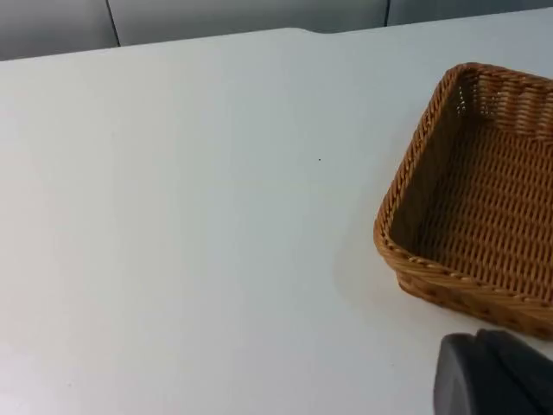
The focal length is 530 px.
- Estimate depth: the point at column 294, row 342.
- 422 mm
- Compared with the point at column 283, row 175, is the point at column 416, row 46 farther from the camera?
- Yes
- Depth order question: does the point at column 435, row 35 come after the point at column 276, row 369 going away from the camera?
- Yes
- Compared to the point at column 384, row 339, how much farther from the lens is the point at column 434, row 57?
- 276 mm
- The point at column 283, row 175 to the point at column 416, row 46, how far?
- 304 mm
